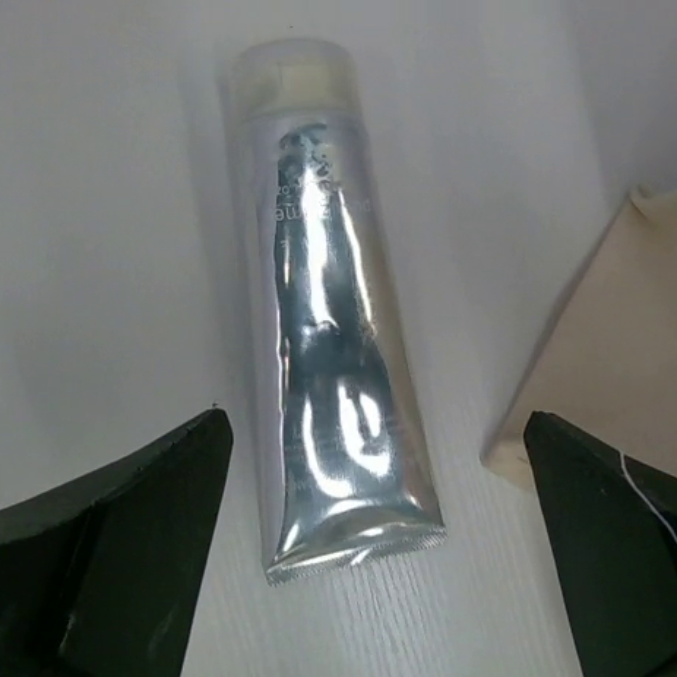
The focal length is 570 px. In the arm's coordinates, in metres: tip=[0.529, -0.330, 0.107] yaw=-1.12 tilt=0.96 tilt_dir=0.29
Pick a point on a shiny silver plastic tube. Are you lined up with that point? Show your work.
Shiny silver plastic tube: pixel (344, 461)
Where the gripper would land if it went straight down: (343, 419)
Gap right in the image ≈ 0.002 m
Gap up in the image ≈ -0.017 m
Image right, in the arm's axes = (cos(yaw), sin(yaw)) = (cos(-1.12), sin(-1.12)) = (0.436, -0.900)
Image up, in the arm's axes = (-sin(yaw), cos(yaw)) = (0.900, 0.436)
Move = gap right · image right + gap up · image up = 0.002 · (0.436, -0.900) + (-0.017) · (0.900, 0.436) = (-0.014, -0.009) m
Target = tip + move = (0.529, -0.330) + (-0.014, -0.009) = (0.515, -0.339) m
Distance to move = √((-0.014)² + (-0.009)²) = 0.017 m
Lined up (within 0.02 m)? 0.017 < 0.02, so yes
